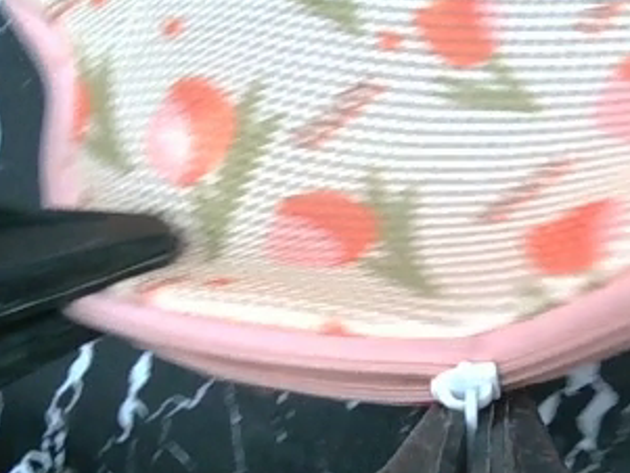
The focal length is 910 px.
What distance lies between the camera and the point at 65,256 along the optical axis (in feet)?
0.58

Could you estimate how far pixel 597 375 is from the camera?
0.815 ft

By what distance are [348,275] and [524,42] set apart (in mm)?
53

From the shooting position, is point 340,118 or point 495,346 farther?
point 340,118

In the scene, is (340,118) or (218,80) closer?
(340,118)

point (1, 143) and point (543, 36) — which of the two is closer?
point (543, 36)

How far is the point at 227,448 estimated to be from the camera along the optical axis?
33.2 centimetres

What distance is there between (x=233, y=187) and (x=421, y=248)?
0.05 metres

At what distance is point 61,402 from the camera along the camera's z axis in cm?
39.1

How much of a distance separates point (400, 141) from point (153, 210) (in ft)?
0.19

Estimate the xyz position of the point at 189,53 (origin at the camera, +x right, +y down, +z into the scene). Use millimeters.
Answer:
(-25, -39, 207)

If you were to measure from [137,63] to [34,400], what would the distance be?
22.8cm

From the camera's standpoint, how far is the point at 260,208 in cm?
18.0

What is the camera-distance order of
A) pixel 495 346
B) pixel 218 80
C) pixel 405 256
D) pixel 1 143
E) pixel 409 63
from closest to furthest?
pixel 495 346
pixel 405 256
pixel 409 63
pixel 218 80
pixel 1 143

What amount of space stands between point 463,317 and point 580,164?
0.03 metres

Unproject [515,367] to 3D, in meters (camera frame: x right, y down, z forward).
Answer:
(0.029, 0.019, 0.130)

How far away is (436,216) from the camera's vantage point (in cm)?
15.5

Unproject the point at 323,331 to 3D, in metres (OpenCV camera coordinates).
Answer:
(0.002, 0.015, 0.144)

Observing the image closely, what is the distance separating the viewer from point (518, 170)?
15.2 cm

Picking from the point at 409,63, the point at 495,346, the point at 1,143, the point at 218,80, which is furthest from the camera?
the point at 1,143

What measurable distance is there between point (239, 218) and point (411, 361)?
0.06 m

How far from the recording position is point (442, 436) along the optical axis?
11.7 cm

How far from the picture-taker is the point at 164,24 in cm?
21.4
